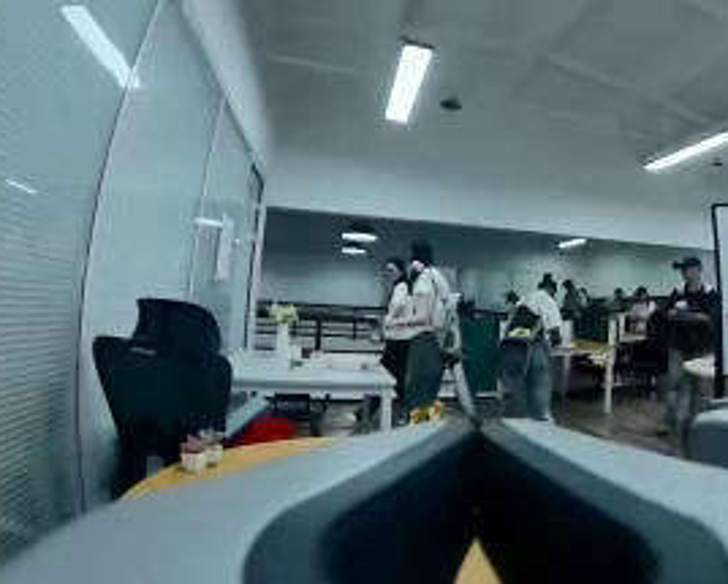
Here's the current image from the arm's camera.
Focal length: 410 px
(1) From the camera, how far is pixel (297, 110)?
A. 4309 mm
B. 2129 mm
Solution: A
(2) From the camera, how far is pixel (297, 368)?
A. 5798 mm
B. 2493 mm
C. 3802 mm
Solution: B
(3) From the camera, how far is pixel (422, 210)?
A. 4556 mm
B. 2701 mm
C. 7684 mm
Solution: A
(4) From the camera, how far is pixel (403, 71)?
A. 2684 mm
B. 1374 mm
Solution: A
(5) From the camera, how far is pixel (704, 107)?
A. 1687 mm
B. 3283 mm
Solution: B
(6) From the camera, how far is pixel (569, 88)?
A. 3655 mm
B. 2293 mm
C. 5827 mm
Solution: A
